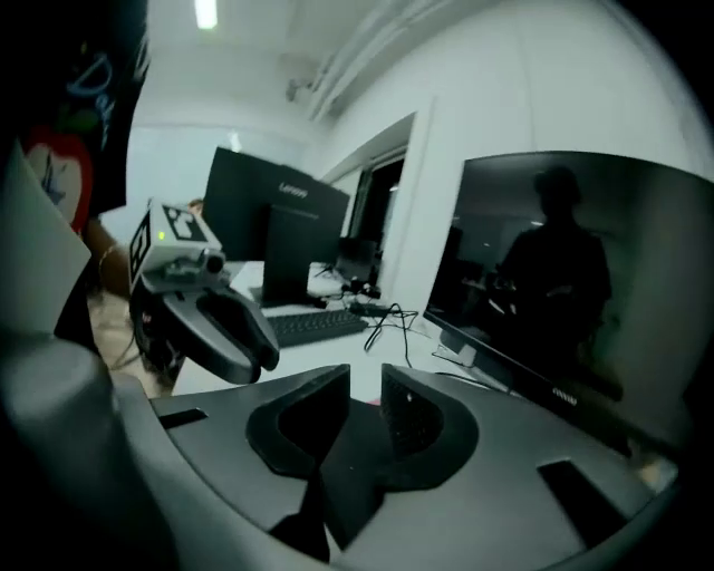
Input: How far do you reckon the surface at column 480, row 369 is from the surface at column 475, row 211?
a. 351 millimeters b. 62 millimeters c. 197 millimeters d. 110 millimeters
Output: a
Input: Need depth of the surface at column 250, row 380 from the camera.
a. 96 millimeters b. 25 millimeters c. 50 millimeters
Output: a
Input: depth check: the surface at column 475, row 211 beyond the surface at column 480, row 369?
a. Yes b. No
Output: b
